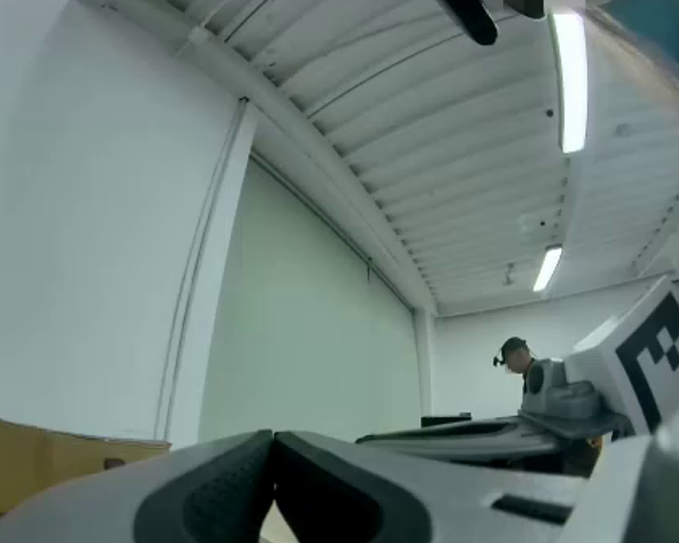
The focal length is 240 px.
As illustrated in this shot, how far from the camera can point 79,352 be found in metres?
0.338

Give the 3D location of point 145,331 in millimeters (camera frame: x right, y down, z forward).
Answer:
(-523, 151, 510)

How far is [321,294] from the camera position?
5.869 feet

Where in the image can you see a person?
[515, 360]

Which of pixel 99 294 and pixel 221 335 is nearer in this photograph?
pixel 99 294

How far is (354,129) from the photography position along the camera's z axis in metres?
1.835

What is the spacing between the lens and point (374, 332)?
2.544 metres

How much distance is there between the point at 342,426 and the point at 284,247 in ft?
4.439

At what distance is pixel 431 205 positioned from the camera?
2.596 m

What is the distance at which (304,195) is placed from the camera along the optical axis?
1.897 meters

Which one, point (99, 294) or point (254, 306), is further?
point (254, 306)

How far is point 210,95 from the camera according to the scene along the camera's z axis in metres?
1.079

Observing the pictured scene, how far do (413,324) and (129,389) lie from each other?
4.260m

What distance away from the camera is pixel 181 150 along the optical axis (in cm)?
81.1

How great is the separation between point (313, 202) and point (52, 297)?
185.3cm

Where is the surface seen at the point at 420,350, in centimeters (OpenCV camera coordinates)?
(139.5, 128.0, 400.2)

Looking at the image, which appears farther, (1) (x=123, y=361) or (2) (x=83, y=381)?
(1) (x=123, y=361)

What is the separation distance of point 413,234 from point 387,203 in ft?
2.112
